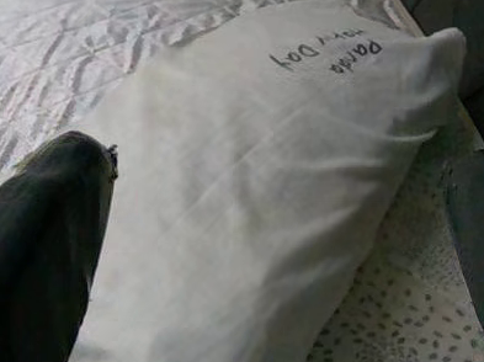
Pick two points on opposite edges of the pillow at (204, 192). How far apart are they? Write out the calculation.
Real size ~ 28.6 cm
Opposite edges: (84, 122), (351, 279)
Size in the image = sqrt((351 - 84)**2 + (279 - 122)**2) = 310 px
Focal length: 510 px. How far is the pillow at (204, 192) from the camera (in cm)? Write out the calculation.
Distance from the camera = focal length * real size / size in the image = 510 * 28.6 / 310 = 47.1 cm
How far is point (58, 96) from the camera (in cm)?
76.3
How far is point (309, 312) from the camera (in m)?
0.381
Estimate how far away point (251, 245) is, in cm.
37.6
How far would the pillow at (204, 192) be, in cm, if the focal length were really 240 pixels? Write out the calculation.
Distance from the camera = focal length * real size / size in the image = 240 * 28.6 / 310 = 22.1 cm
